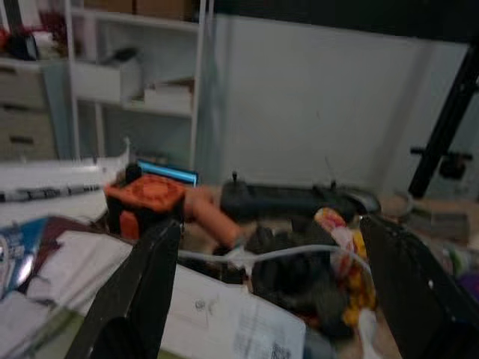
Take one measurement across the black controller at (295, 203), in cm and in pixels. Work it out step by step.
True size ≈ 23.7 cm
Endpoints: (221, 194), (364, 213)
Size in pixels = √((364 - 221)² + (213 - 194)²) = 144 px
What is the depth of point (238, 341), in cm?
21.1
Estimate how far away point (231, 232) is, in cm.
37.9
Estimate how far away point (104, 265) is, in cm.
22.1
